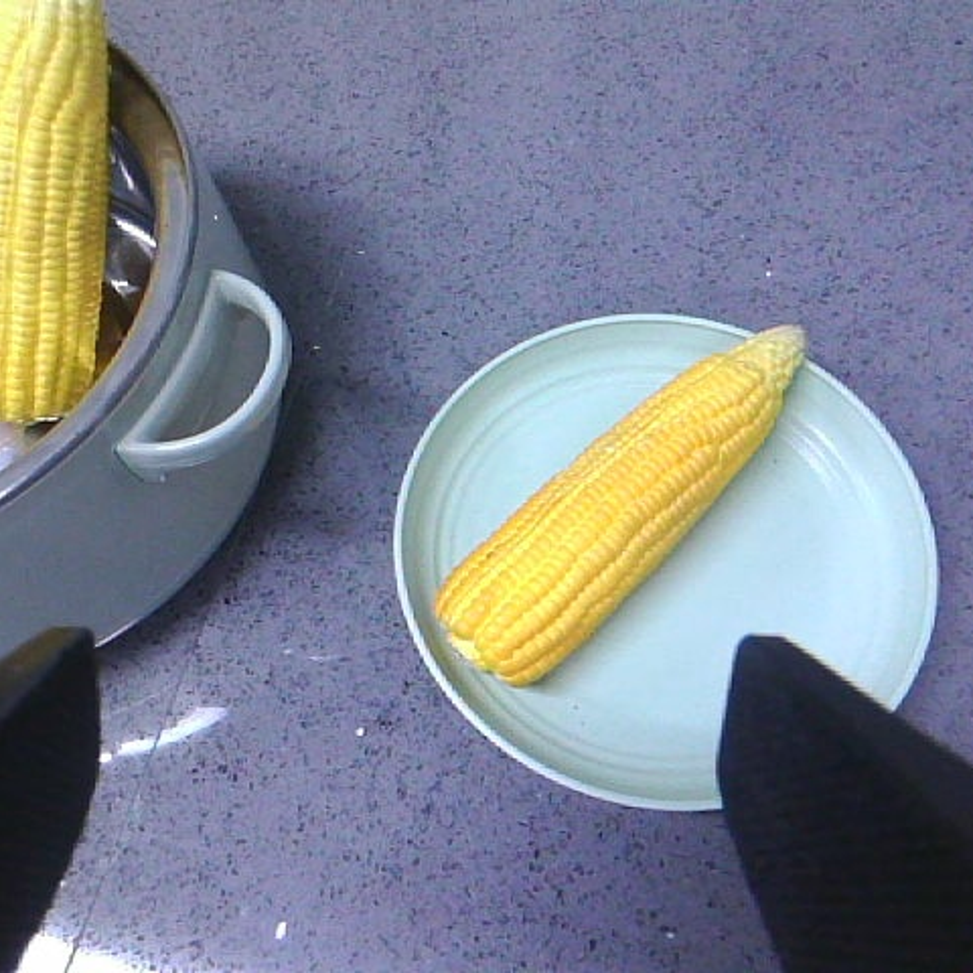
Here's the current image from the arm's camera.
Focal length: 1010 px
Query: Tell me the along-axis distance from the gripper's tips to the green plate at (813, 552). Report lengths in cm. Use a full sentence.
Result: Along the tool axis, the green plate at (813, 552) sits beyond the tool tip by 24.4 cm.
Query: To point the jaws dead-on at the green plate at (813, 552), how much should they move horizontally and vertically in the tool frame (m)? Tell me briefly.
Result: Shift 0.152 m to the right and 0.102 m down.
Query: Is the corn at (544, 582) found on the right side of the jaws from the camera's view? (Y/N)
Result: Y
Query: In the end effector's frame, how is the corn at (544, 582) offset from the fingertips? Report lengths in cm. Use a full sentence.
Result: Shift 4.6 cm to the right, 9.6 cm down and 21.0 cm forward.
